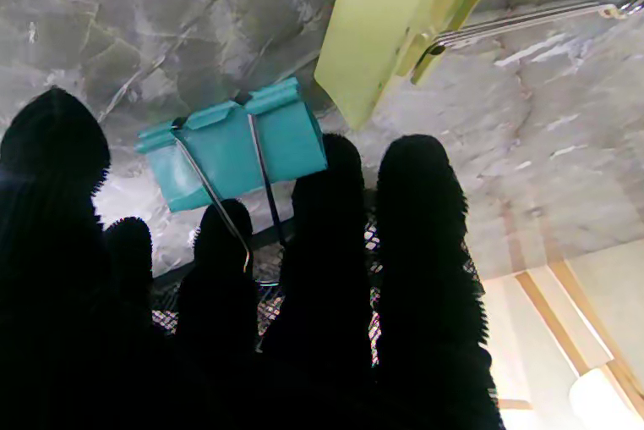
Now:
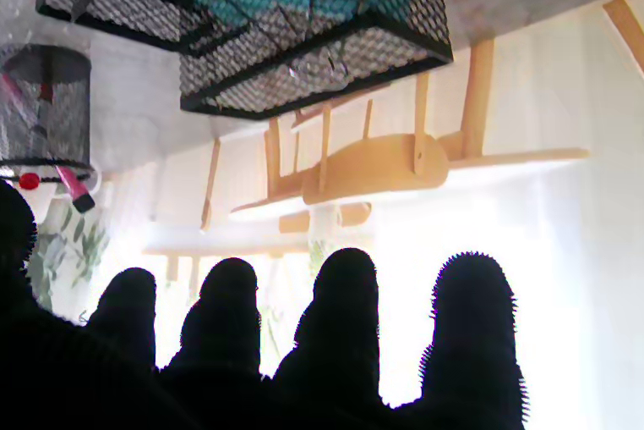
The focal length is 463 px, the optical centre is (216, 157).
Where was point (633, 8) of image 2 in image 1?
[537, 284]
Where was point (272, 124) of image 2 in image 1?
hidden
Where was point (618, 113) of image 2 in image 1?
[545, 371]
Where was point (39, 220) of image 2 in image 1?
out of view
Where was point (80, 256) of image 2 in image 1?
out of view
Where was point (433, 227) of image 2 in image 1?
out of view
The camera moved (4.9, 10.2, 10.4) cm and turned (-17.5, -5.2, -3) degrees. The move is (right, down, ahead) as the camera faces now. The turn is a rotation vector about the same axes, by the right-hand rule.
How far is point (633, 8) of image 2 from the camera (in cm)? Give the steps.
Same point in image 1: (537, 284)
Lens distortion: too large to triangulate
Depth ≈ 30.3 cm
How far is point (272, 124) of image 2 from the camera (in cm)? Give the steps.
Same point in image 1: hidden, so can't triangulate
Depth ≈ 61.6 cm
